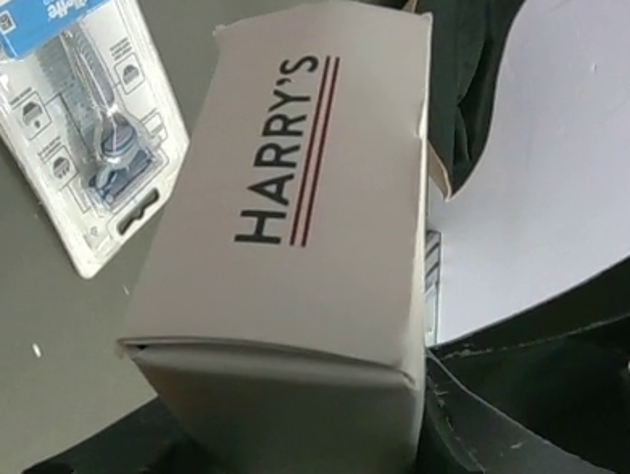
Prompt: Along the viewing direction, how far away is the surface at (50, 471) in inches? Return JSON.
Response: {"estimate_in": 2.8}

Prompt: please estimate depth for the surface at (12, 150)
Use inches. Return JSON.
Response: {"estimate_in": 10.7}

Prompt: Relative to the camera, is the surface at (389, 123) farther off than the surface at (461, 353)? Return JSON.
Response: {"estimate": false}

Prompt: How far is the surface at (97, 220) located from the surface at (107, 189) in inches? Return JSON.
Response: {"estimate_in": 0.7}

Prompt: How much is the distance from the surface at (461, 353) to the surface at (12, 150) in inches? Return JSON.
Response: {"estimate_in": 8.2}

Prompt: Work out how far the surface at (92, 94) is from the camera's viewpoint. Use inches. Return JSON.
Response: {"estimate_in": 12.1}

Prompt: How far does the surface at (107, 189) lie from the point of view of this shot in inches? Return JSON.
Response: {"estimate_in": 12.4}

